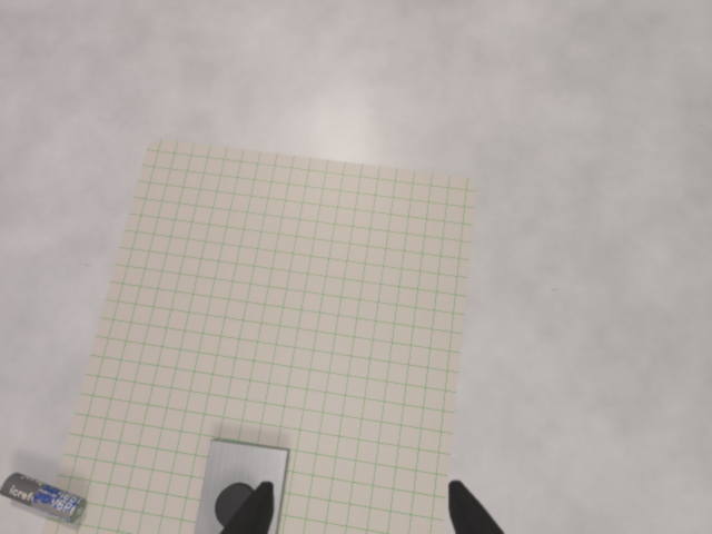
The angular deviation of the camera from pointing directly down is 13°.
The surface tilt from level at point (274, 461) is 0°.
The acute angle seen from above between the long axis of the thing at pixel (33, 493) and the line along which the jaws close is 18°.
